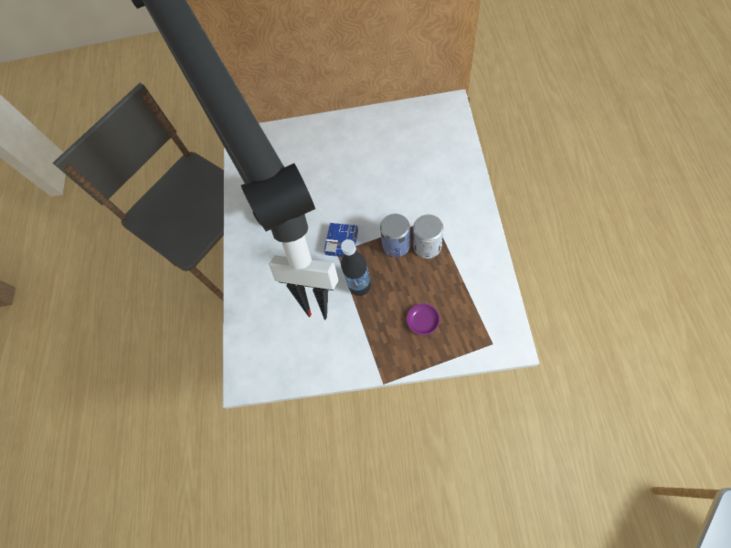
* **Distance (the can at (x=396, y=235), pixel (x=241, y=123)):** 0.51 m
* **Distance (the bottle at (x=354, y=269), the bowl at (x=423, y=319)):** 0.23 m
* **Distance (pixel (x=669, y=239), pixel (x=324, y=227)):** 1.74 m
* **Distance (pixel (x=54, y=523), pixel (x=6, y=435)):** 0.48 m
